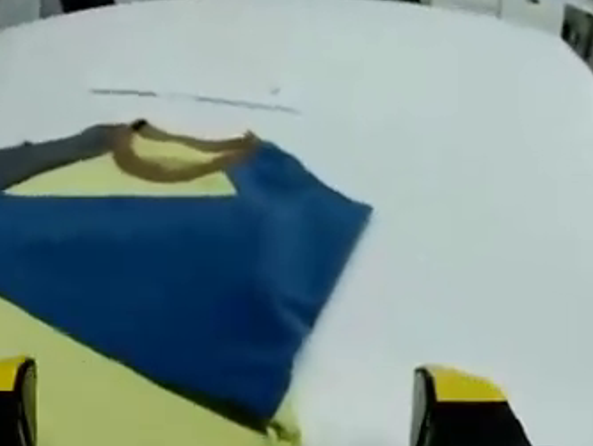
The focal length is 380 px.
The estimated depth of the surface at (205, 349) from the camera is 168 millimeters.
The surface at (142, 324) and the surface at (379, 302) sit about 124 millimeters from each other.
From where the picture was taken, the surface at (409, 391) is about 160 millimeters away.
Measured from the camera, the closer of the surface at (300, 63) and the surface at (142, 324) is the surface at (142, 324).
The z-distance from the camera to the surface at (102, 381) is 157 millimeters.
Of the surface at (379, 302) and the surface at (146, 119), the more distant from the viewpoint is the surface at (146, 119).
